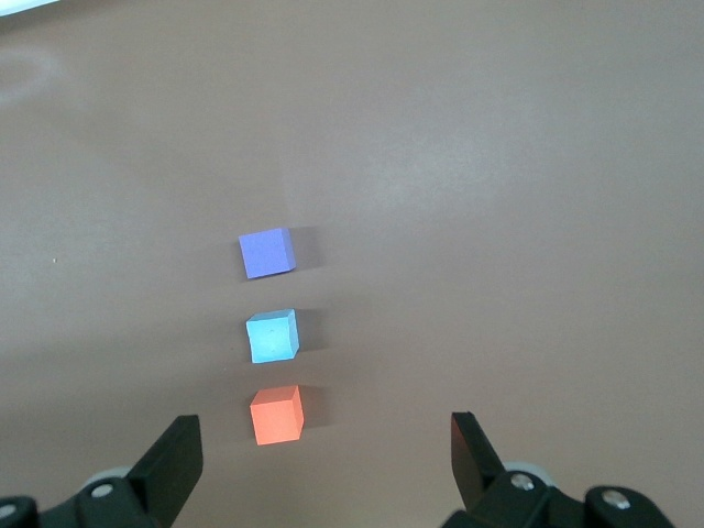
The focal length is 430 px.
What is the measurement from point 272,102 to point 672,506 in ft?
2.852

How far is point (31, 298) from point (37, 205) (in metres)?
0.146

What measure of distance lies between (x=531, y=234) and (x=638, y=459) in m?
0.391

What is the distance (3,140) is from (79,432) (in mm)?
466

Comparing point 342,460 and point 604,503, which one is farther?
point 342,460

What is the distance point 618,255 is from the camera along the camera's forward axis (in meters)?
0.624

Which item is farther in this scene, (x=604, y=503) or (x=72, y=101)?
(x=72, y=101)

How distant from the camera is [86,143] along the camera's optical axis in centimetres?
63.0

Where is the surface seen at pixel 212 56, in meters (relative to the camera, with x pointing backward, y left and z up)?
(-0.613, 0.206, 0.303)

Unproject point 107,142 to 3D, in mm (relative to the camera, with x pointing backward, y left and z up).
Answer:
(-629, 369, 184)

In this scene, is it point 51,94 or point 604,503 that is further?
point 51,94

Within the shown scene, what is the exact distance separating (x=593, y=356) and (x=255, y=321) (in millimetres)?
504

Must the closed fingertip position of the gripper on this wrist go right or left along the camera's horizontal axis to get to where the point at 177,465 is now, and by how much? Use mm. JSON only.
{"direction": "left", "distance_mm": 43}

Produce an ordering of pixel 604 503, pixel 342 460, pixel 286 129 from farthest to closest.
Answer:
pixel 342 460 → pixel 286 129 → pixel 604 503

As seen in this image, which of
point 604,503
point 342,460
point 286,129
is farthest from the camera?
point 342,460

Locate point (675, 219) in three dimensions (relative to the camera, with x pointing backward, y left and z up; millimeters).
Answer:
(-617, -470, 68)

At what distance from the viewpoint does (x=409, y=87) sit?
1.999 feet

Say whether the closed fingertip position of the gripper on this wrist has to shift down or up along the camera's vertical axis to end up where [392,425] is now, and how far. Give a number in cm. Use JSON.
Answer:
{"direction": "down", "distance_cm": 18.8}

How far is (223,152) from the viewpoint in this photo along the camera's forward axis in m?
0.626

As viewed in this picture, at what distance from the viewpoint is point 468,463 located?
0.126 meters

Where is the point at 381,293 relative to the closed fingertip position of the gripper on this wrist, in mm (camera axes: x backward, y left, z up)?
(-477, -50, 19)

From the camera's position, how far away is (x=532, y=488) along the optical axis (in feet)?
0.330

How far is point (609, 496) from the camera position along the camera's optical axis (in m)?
0.097

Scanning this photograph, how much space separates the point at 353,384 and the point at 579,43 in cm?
59.4

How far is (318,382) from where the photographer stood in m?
0.658

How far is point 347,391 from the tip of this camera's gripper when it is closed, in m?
0.512

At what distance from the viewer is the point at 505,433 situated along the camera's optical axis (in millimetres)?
657
